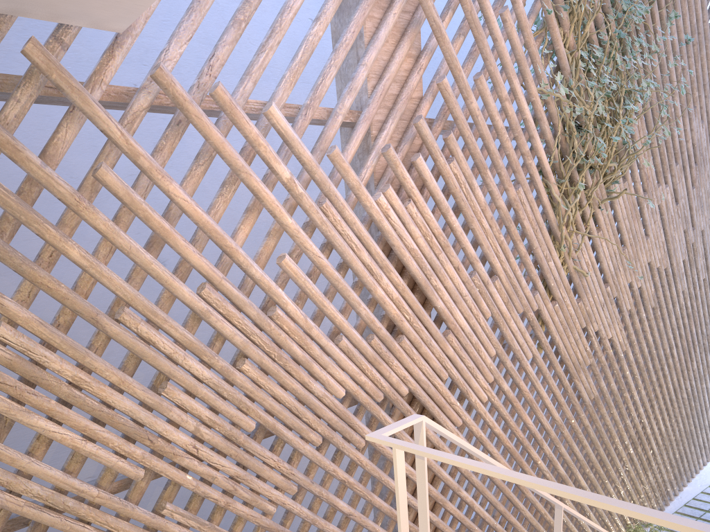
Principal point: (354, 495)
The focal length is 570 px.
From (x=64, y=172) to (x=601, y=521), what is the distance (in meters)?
3.47

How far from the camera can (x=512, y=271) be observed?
2156 mm

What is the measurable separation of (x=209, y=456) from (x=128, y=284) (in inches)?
16.3

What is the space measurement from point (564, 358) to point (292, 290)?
1.54 meters

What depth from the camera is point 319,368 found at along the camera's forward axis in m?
1.57

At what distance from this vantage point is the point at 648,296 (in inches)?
128

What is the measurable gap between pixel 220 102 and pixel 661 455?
3925 mm

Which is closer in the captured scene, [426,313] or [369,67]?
[369,67]

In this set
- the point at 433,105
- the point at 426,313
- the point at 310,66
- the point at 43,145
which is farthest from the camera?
the point at 433,105

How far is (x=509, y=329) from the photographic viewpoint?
7.32 ft

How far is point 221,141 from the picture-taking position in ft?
4.00

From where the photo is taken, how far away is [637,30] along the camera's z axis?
2468mm

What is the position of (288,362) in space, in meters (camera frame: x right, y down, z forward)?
(-0.17, -0.34, 1.48)

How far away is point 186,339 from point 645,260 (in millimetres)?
2803

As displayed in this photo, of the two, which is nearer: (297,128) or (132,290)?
(132,290)

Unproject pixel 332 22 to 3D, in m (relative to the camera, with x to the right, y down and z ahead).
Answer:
(-0.06, -1.32, 1.59)

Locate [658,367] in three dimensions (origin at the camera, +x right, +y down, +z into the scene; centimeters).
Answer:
(193, -81, 362)

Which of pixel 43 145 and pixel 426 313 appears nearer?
pixel 426 313

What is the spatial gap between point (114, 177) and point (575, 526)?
300cm

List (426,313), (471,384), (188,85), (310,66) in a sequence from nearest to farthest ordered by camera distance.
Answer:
(426,313) → (471,384) → (188,85) → (310,66)

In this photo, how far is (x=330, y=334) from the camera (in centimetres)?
166

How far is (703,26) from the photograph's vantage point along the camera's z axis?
9.74ft

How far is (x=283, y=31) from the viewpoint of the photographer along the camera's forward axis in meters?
1.33
